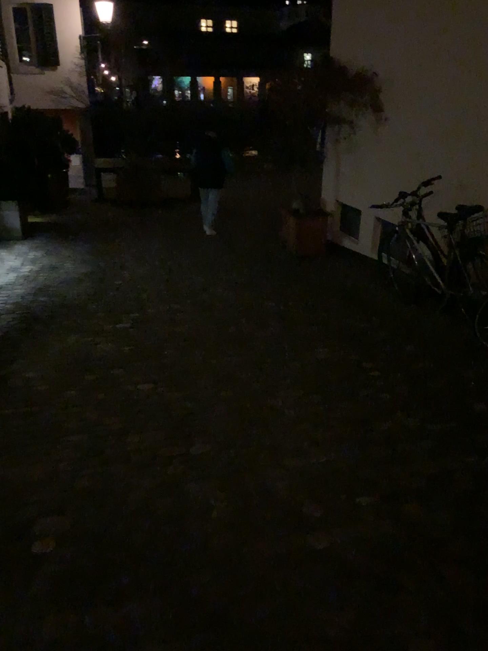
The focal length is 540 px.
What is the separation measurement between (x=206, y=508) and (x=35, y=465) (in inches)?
32.5

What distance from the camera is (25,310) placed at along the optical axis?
4.65 m

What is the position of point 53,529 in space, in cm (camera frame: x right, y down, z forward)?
(-70, 78, 200)

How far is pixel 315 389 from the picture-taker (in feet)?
10.6

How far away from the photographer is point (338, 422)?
2.85 meters

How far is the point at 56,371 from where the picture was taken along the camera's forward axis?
3.42 metres

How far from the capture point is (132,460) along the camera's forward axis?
2455mm

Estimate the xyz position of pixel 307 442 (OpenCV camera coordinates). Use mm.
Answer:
(317, 608, 2646)

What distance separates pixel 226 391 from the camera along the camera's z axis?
317 cm

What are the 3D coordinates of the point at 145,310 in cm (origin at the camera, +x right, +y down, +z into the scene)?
(-86, -7, 473)

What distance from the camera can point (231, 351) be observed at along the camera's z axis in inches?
151

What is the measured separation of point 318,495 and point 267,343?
6.09ft

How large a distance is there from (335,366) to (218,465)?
4.65ft

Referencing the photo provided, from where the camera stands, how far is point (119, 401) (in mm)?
3018

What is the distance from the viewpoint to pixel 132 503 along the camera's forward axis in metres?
2.15
